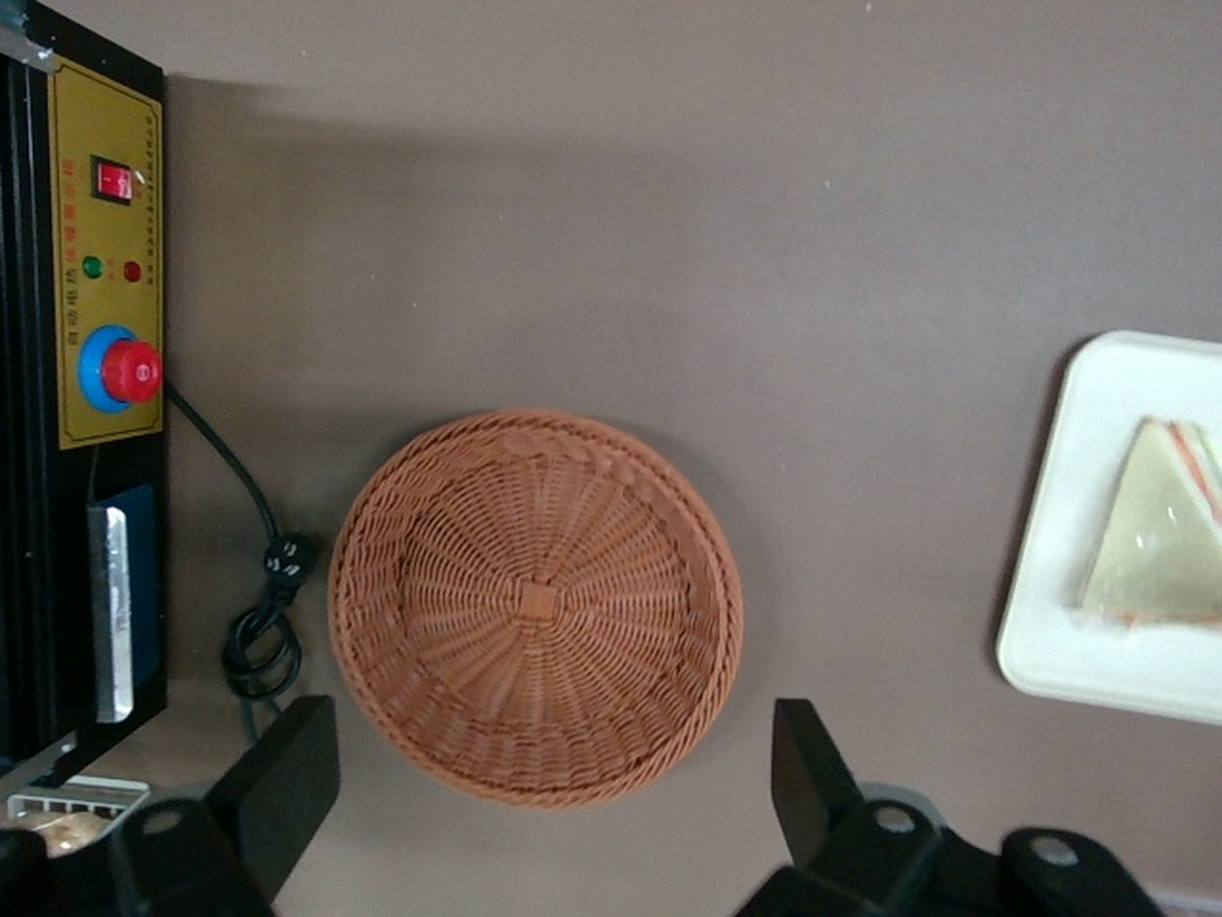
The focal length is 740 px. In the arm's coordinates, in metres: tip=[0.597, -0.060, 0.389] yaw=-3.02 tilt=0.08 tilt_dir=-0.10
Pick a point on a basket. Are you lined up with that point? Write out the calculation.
Basket: at (535, 602)
Going straight down, the gripper lands at: (635, 472)
Gap right in the image ≈ -0.078 m
Gap up in the image ≈ -0.104 m
Image right, in the arm's axes = (cos(yaw), sin(yaw)) = (cos(-3.02), sin(-3.02)) = (-0.993, -0.121)
Image up, in the arm's axes = (-sin(yaw), cos(yaw)) = (0.121, -0.993)
Move = gap right · image right + gap up · image up = -0.078 · (-0.993, -0.121) + (-0.104) · (0.121, -0.993) = (0.065, 0.113) m
Target = tip + move = (0.597, -0.060) + (0.065, 0.113) = (0.662, 0.053) m
Distance to move = √(0.065² + 0.113²) = 0.130 m
Lined up (within 0.02 m)? 0.130 ≥ 0.02, so no
